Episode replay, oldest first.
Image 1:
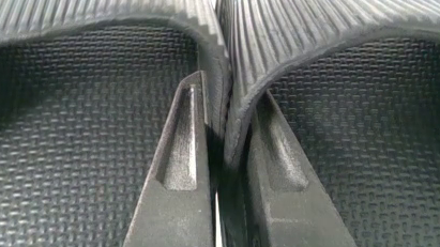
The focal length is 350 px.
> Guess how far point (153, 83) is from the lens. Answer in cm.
14 cm
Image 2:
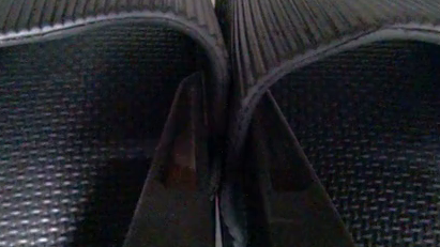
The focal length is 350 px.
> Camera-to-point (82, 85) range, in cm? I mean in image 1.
14 cm
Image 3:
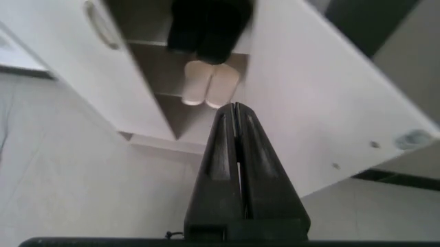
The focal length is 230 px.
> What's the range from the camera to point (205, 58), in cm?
49 cm
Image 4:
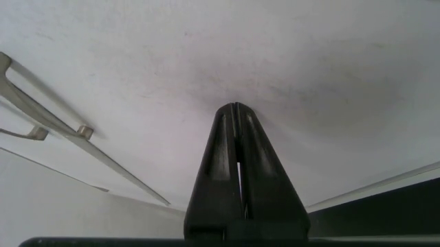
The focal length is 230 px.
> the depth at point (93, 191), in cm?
77 cm
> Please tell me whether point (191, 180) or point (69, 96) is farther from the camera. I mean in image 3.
point (69, 96)
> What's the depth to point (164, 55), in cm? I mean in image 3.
76 cm
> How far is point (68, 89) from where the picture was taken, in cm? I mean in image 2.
16 cm
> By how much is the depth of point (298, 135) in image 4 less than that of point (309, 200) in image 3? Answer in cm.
73 cm
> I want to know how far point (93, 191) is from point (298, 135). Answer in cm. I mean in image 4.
81 cm
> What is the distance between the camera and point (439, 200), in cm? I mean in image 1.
14 cm
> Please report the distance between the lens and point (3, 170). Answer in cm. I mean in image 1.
13 cm
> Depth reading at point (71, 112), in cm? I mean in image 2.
16 cm
